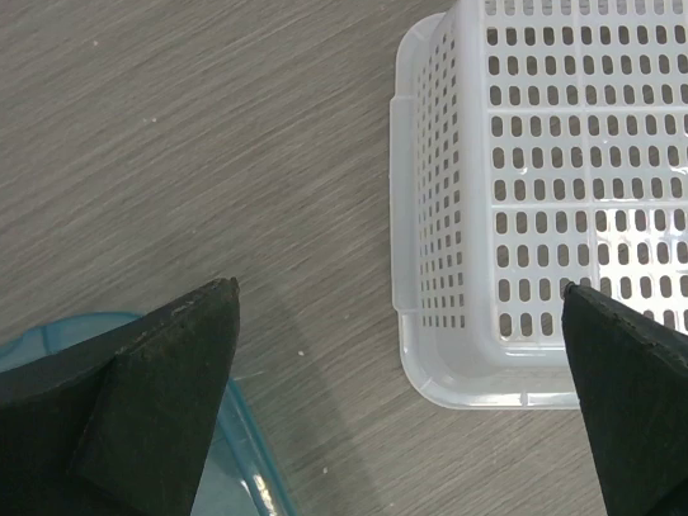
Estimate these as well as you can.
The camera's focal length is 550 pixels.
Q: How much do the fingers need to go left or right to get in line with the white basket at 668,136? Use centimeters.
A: Estimate: 12.8cm to the right.
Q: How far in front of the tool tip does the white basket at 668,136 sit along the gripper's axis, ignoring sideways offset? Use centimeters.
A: 12.1cm along the approach axis.
